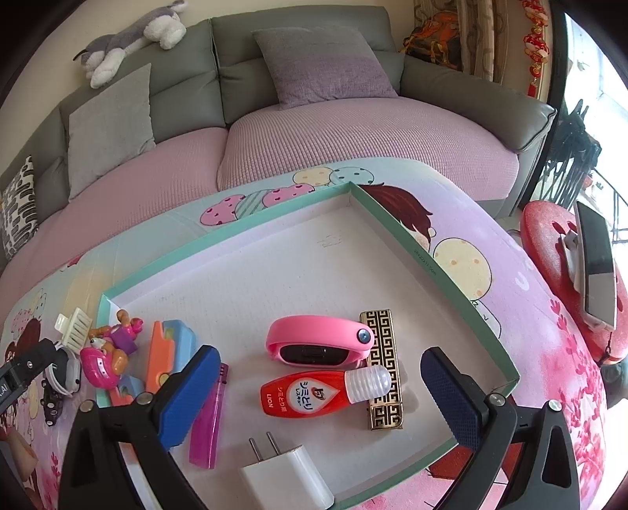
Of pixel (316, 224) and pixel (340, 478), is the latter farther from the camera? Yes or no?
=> No.
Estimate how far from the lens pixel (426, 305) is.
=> Pixel (426, 305) sits about 0.174 meters away.
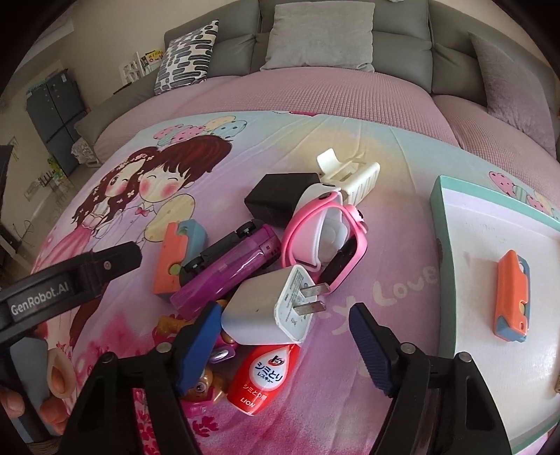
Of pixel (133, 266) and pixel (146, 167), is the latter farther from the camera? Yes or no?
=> Yes.
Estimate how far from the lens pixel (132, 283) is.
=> Pixel (132, 283) sits about 0.165 meters away.
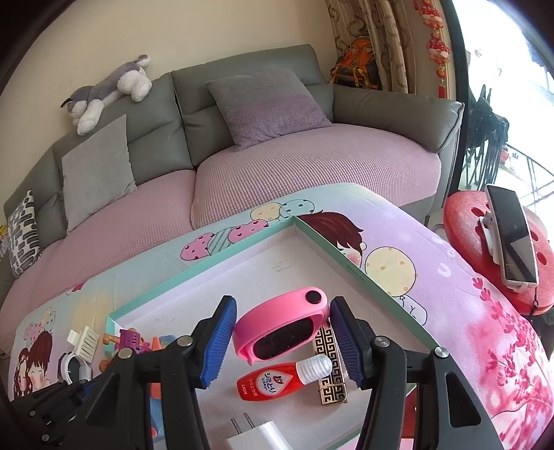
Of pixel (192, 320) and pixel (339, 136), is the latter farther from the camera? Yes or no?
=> Yes.
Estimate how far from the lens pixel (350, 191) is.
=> Pixel (350, 191) sits about 0.361 meters away.
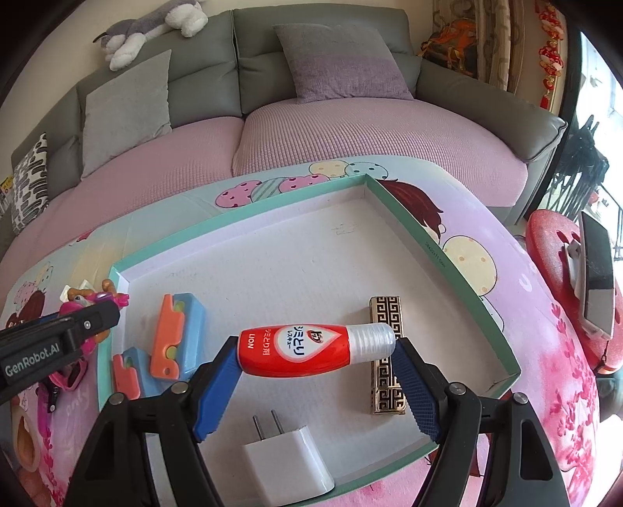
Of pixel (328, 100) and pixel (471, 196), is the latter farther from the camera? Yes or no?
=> No.
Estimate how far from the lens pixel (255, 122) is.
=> Pixel (255, 122) sits about 0.546 meters away.
